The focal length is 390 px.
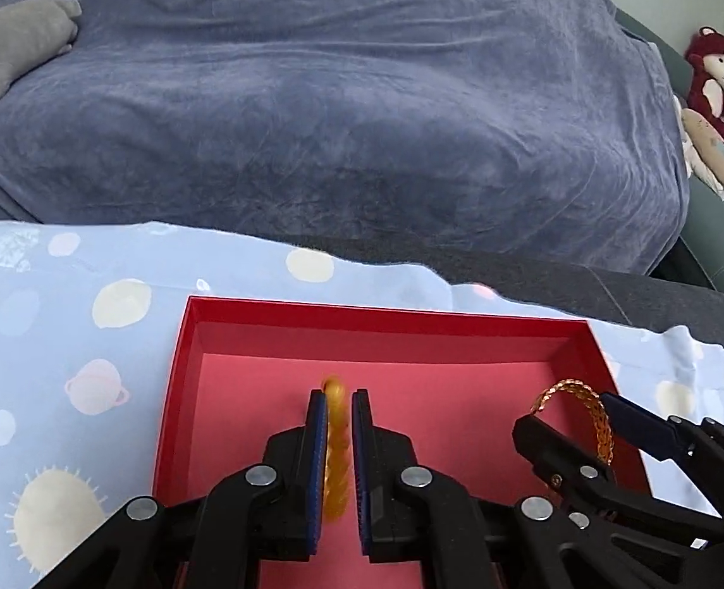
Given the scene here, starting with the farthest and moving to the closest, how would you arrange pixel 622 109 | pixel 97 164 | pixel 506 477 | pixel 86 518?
pixel 622 109
pixel 97 164
pixel 506 477
pixel 86 518

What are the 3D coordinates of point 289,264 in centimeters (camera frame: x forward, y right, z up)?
(27.2, -5.1, 2.2)

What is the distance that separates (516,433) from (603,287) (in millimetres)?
276

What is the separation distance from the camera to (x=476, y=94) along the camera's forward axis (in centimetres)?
80.1

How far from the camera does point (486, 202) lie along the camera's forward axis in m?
0.75

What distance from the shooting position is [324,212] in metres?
0.71

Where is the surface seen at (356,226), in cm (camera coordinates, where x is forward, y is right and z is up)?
(74.1, -1.0, 13.1)

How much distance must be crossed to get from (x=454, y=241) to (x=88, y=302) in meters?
0.71

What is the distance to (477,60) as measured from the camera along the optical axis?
857 millimetres

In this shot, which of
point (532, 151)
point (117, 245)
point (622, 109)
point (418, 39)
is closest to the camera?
point (117, 245)

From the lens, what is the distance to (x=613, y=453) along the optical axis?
7.17 inches

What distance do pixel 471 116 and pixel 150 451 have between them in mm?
762

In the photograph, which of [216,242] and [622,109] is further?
[622,109]

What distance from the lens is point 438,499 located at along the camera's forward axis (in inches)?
2.58

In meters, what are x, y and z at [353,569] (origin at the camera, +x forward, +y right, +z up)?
(0.149, -0.002, -0.129)

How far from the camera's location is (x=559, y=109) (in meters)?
0.86

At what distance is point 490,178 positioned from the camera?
0.72 metres

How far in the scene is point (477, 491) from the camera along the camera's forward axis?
0.613 ft

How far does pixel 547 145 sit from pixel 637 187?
32.7 cm

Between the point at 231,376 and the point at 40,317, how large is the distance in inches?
5.63

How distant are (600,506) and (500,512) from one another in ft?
0.21

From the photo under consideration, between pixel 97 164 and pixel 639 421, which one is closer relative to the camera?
pixel 639 421

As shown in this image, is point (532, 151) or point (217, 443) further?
point (532, 151)
